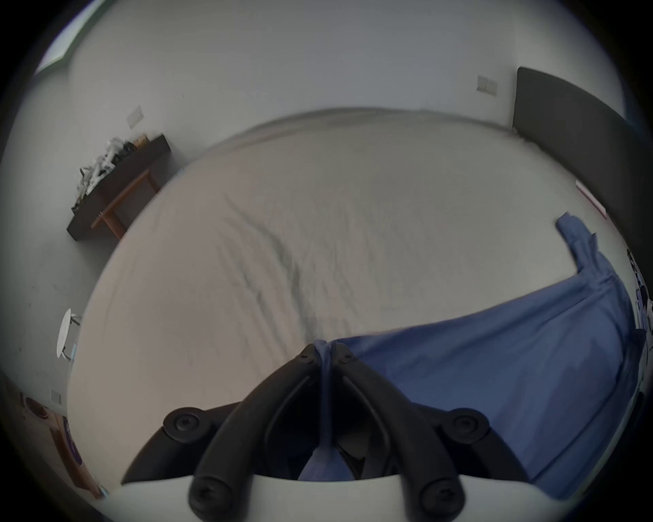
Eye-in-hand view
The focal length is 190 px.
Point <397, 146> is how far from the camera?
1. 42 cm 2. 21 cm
1
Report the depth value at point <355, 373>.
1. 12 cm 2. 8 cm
2
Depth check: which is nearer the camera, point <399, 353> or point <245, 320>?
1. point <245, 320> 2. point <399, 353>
2
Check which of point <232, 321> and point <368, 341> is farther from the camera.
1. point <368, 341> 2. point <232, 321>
2
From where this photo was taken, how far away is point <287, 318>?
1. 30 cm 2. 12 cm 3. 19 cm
3
